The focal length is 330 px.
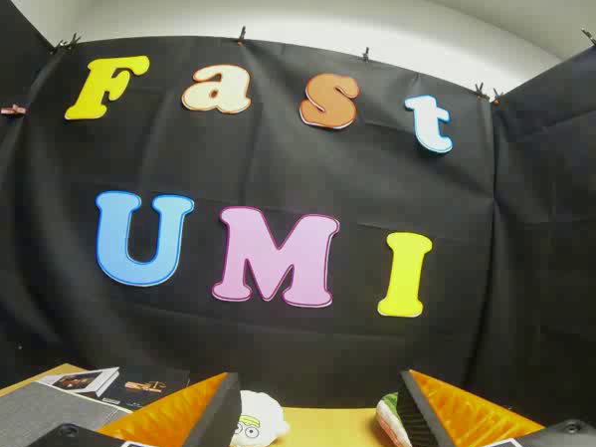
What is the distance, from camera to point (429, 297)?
1.00 metres

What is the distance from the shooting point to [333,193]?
1013 millimetres

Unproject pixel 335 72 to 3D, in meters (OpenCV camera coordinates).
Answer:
(0.128, -0.652, 1.098)

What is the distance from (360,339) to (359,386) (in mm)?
187

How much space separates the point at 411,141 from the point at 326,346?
0.85 metres

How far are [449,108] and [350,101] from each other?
1.371 ft

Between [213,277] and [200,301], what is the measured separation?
9.1 cm

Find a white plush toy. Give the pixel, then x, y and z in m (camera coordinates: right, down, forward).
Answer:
(258,421), at (-0.089, 0.445, 0.532)

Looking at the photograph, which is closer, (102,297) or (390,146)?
(102,297)

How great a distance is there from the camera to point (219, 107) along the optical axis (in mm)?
1016

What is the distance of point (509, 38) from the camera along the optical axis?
1657mm

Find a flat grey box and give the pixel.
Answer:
(24, 419)

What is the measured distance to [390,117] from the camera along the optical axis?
3.573ft

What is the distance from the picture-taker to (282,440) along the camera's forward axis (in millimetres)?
567

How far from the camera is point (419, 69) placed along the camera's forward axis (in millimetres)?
1263

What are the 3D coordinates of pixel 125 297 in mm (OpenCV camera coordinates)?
(-529, 245, 875)

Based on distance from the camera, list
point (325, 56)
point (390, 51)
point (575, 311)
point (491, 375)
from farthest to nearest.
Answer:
1. point (390, 51)
2. point (325, 56)
3. point (491, 375)
4. point (575, 311)

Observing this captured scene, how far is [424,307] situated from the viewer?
0.99 metres

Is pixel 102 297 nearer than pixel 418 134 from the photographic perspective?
Yes
